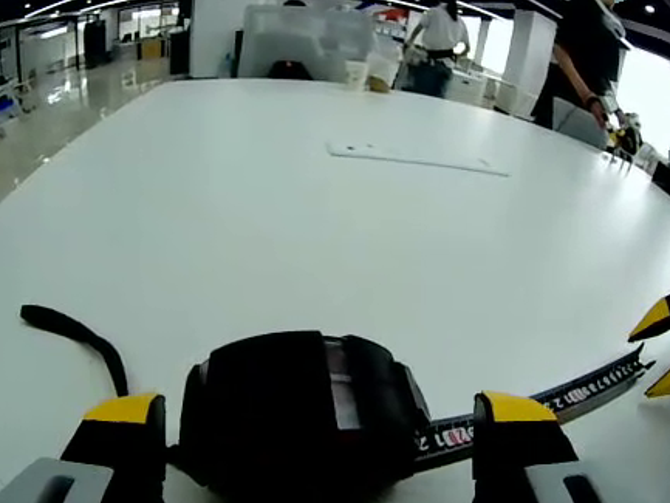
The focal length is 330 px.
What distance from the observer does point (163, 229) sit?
0.26 metres

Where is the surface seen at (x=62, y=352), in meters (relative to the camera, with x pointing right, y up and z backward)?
(-0.172, -0.065, -0.147)

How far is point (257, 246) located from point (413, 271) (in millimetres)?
127

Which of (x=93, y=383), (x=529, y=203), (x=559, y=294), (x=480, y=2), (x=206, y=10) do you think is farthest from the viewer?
(x=480, y=2)

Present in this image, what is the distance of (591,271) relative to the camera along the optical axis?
293 millimetres

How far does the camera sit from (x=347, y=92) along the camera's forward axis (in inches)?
31.49

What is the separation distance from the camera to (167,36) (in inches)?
156.79

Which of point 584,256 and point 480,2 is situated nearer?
point 584,256

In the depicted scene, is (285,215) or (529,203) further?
(529,203)

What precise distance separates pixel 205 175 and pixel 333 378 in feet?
1.05

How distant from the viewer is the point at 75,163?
0.35 metres

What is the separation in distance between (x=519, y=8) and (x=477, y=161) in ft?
21.38

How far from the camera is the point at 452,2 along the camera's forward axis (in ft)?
6.95

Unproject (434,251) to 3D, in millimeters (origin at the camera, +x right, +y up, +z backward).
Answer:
(88, 0, -281)

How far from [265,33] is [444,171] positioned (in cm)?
84.9

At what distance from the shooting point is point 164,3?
147.15 inches

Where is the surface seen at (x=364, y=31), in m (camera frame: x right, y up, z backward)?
(0.100, 0.725, -0.903)

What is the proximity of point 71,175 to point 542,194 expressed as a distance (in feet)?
2.27

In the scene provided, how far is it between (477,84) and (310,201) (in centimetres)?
351.6

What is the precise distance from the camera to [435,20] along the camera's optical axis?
2224 millimetres

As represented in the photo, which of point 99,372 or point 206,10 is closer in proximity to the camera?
point 99,372

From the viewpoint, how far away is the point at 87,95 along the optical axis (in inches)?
122.62

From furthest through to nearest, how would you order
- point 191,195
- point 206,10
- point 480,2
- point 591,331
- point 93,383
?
point 480,2, point 206,10, point 191,195, point 591,331, point 93,383
